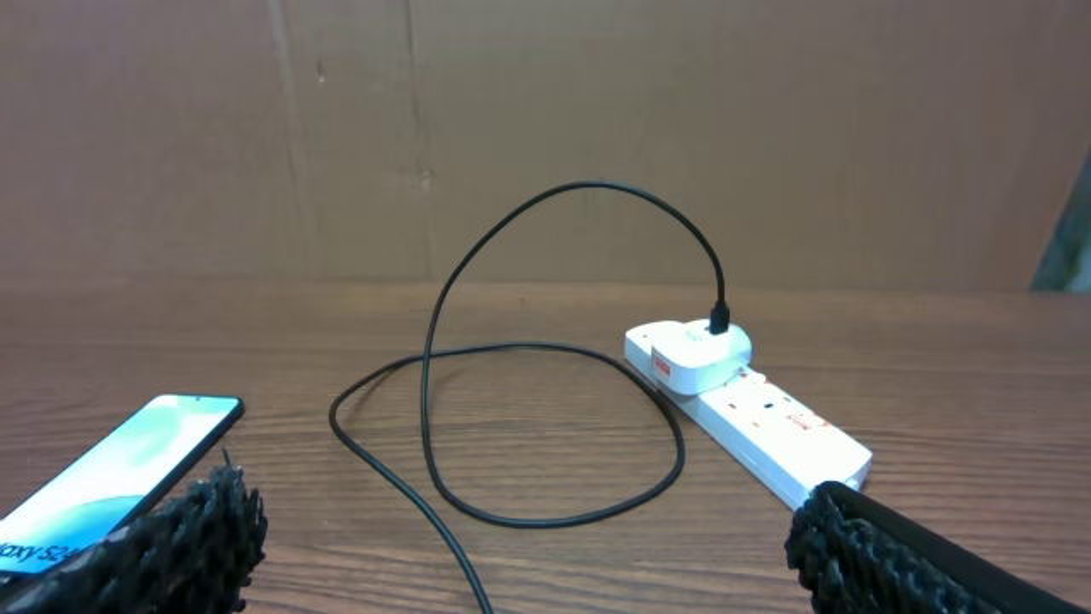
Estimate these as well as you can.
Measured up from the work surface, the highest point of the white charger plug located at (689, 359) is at 0.057m.
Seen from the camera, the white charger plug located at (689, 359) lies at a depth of 0.385m.
